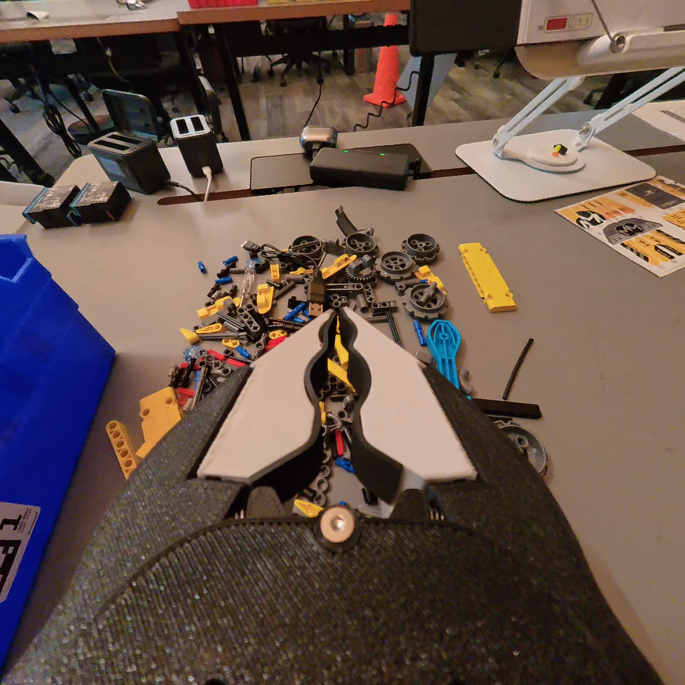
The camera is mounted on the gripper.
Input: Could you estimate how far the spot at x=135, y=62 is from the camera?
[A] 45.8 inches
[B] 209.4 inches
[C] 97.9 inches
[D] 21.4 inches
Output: A
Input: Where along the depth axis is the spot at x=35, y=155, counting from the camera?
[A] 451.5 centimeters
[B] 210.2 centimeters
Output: B
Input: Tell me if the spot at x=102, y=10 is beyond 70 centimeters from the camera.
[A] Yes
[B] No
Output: A
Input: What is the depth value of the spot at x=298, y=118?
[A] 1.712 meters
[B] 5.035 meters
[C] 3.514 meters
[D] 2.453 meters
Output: D
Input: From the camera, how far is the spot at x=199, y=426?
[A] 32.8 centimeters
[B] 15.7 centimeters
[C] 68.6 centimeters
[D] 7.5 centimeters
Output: D
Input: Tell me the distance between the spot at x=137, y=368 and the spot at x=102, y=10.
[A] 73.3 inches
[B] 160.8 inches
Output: A
